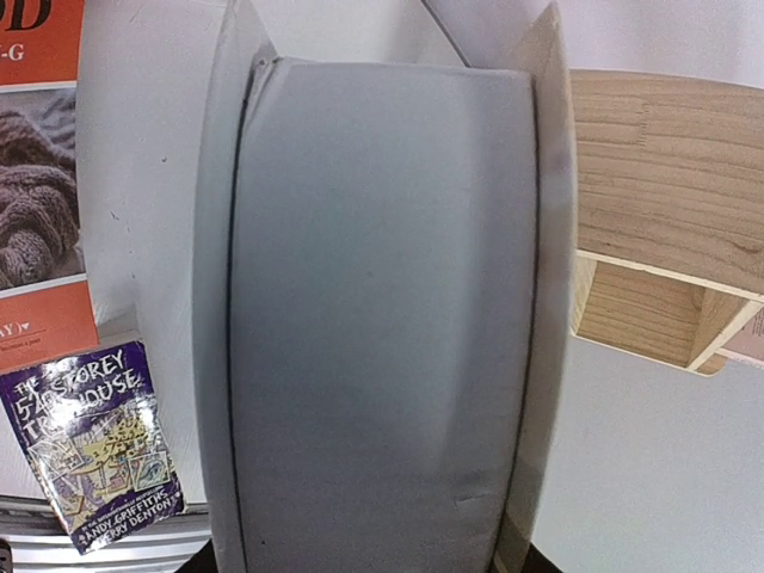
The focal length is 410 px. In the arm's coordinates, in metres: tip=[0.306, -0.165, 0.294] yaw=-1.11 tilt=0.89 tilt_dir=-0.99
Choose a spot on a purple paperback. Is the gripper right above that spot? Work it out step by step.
Purple paperback: pixel (80, 411)
Going straight down, the gripper lands at: (370, 490)
Offset right in the image ≈ -0.044 m
Offset up in the image ≈ -0.106 m (measured parallel to the ground, though from here the point appears above the landing spot)
Image right, in the arm's axes = (cos(yaw), sin(yaw)) = (cos(-1.11), sin(-1.11)) = (0.445, -0.896)
Image up, in the arm's axes = (-sin(yaw), cos(yaw)) = (0.896, 0.445)
Move = offset right × image right + offset up × image up = -0.044 × (0.445, -0.896) + (-0.106) × (0.896, 0.445) = (-0.115, -0.008) m
New position = tip + move = (0.306, -0.165) + (-0.115, -0.008) = (0.191, -0.173) m
Length of the move = √((-0.115)² + (-0.008)²) = 0.115 m
Lined up (within 0.02 m)? 0.115 ≥ 0.02, so no
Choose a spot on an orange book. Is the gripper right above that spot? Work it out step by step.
Orange book: pixel (45, 310)
Going straight down, the gripper lands at: (370, 490)
Offset right in the image ≈ -0.045 m
Offset up in the image ≈ -0.011 m (measured parallel to the ground, though from here the point appears above the landing spot)
Image right, in the arm's axes = (cos(yaw), sin(yaw)) = (cos(-1.11), sin(-1.11)) = (0.445, -0.896)
Image up, in the arm's axes = (-sin(yaw), cos(yaw)) = (0.896, 0.445)
Move = offset right × image right + offset up × image up = -0.045 × (0.445, -0.896) + (-0.011) × (0.896, 0.445) = (-0.030, 0.035) m
New position = tip + move = (0.306, -0.165) + (-0.030, 0.035) = (0.276, -0.130) m
Length of the move = √((-0.030)² + 0.035²) = 0.046 m
Lined up (within 0.02 m)? 0.046 ≥ 0.02, so no
